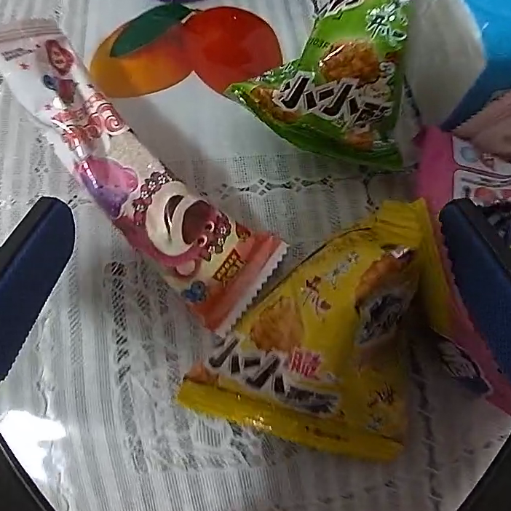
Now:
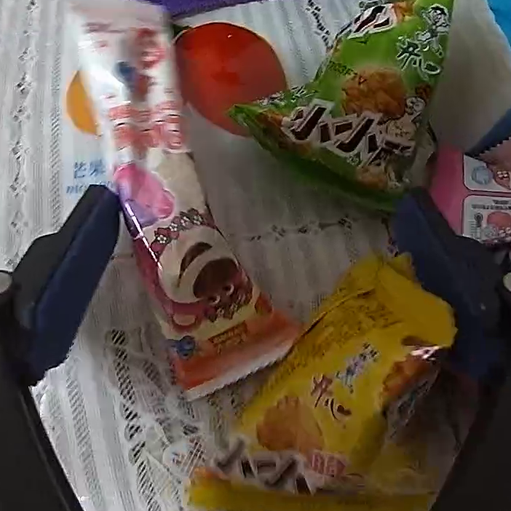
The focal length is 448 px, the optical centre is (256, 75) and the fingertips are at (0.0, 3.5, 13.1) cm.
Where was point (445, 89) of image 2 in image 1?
[423, 66]
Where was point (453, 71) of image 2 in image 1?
[429, 50]
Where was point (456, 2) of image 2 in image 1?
out of view
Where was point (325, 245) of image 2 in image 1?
[308, 199]
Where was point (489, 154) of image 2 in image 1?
[462, 125]
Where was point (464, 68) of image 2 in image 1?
[439, 47]
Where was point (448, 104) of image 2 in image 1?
[428, 81]
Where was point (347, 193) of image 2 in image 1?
[339, 155]
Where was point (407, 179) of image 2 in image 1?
[392, 140]
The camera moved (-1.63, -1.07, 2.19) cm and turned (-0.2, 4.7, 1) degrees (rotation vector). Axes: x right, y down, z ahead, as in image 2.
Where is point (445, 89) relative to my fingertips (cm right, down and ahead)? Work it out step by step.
Same point in image 1: (423, 66)
Lens distortion: significant, but it mostly cancels in the depth
Corrected for the turn = (423, 66) rotated by (0.2, -4.7, -1) degrees = (382, 62)
Disparity in x = 382 - 445 = -63 px
Pixels from centre = 382 - 256 = 126 px
Depth = (focal length * move right - pixels from centre * move ahead) / disparity = (448 * (-1.63) - 126 * 2.19) / (-63) = (-730.24 - 275.94) / (-63) = -1006.18 / (-63) = 16.0 cm
Right of the camera: about 7.2 cm
Down from the camera: about 0.5 cm
From the fingertips = (right, down, depth) - fingertips = (7.2, 0.5, 16.0) - (0.0, 3.5, 13.1) = (7.2, -3.0, 2.9) cm
Would closing now pinch that exact spot? no
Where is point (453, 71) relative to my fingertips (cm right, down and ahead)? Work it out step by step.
Same point in image 1: (429, 50)
Lens distortion: significant, but it mostly cancels in the depth
Corrected for the turn = (429, 50) rotated by (0.2, -4.7, -1) degrees = (388, 47)
Disparity in x = 388 - 453 = -65 px
Pixels from centre = 388 - 256 = 132 px
Depth = (focal length * move right - pixels from centre * move ahead) / disparity = (448 * (-1.63) - 132 * 2.19) / (-65) = (-730.24 - 289.08) / (-65) = -1019.32 / (-65) = 15.7 cm
Right of the camera: about 7.4 cm
Down from the camera: about -0.1 cm
From the fingertips = (right, down, depth) - fingertips = (7.4, -0.1, 15.7) - (0.0, 3.5, 13.1) = (7.4, -3.6, 2.6) cm
Would closing now pinch that exact spot? no
